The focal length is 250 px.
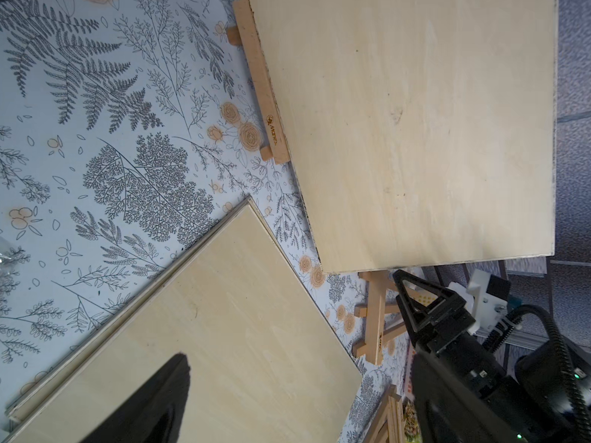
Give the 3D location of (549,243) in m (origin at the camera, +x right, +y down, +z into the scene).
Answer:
(0.296, 0.024, 0.293)

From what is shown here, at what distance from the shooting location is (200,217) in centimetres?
32.9

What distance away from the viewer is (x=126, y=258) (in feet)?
0.90

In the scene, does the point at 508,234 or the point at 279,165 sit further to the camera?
the point at 279,165

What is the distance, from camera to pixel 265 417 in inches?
14.81

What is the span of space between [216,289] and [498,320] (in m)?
0.35

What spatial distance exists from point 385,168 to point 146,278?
31.4 cm

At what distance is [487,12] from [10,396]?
0.54 meters

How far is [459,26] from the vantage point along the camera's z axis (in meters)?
0.25

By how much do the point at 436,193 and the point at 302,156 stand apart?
7.11 inches

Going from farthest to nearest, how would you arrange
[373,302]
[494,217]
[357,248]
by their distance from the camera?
[373,302] → [357,248] → [494,217]

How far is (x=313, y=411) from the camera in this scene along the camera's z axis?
1.467 ft

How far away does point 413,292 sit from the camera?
35.4 centimetres

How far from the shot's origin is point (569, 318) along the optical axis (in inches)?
27.07

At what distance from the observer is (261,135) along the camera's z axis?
0.40 metres

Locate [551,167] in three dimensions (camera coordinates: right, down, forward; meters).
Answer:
(0.274, -0.055, 0.269)

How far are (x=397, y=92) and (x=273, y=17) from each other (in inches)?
6.85

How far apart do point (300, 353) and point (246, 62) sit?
0.44m

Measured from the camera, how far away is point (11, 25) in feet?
0.72

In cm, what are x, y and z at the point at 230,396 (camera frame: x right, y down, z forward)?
(-8.6, 21.7, 33.8)

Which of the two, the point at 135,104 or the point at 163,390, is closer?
the point at 163,390

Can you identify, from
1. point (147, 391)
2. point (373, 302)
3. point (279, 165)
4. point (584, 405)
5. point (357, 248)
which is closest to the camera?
point (147, 391)

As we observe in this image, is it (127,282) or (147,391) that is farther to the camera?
(127,282)
